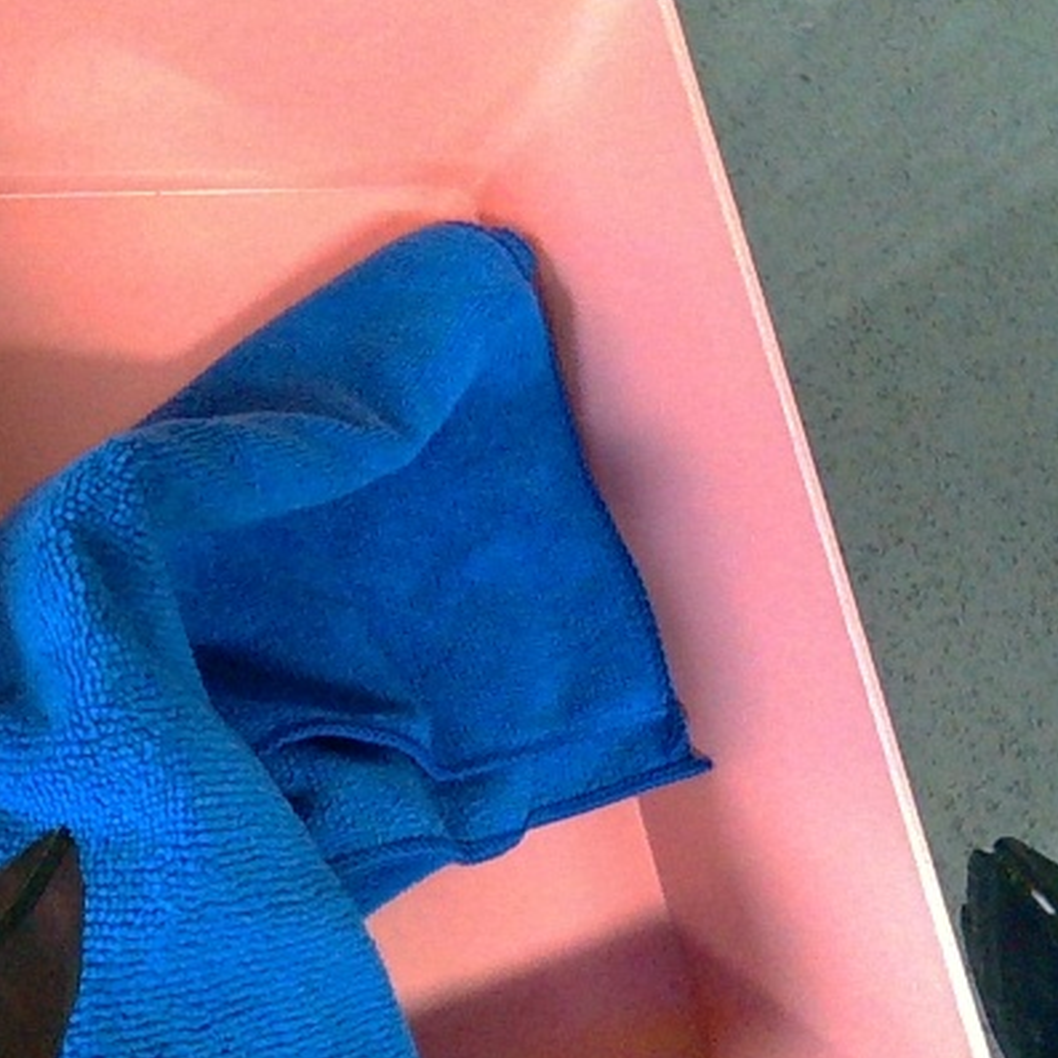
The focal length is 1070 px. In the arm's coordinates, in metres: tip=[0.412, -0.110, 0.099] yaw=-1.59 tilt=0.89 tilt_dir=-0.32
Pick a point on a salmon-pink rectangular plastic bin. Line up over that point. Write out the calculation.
Salmon-pink rectangular plastic bin: pixel (822, 776)
Spot straight below the gripper: (260, 914)
Gap right in the image ≈ 0.128 m
Gap up in the image ≈ 0.034 m
Image right, in the arm's axes = (cos(yaw), sin(yaw)) = (cos(-1.59), sin(-1.59)) = (-0.019, -1.000)
Image up, in the arm's axes = (-sin(yaw), cos(yaw)) = (1.000, -0.019)
Move = gap right · image right + gap up · image up = 0.128 · (-0.019, -1.000) + 0.034 · (1.000, -0.019) = (0.032, -0.129) m
Goal = tip + move = (0.412, -0.110) + (0.032, -0.129) = (0.444, -0.239) m
Length of the move = √(0.032² + (-0.129)²) = 0.133 m
Lined up before moving (within 0.02 m)? 0.133 ≥ 0.02, so no
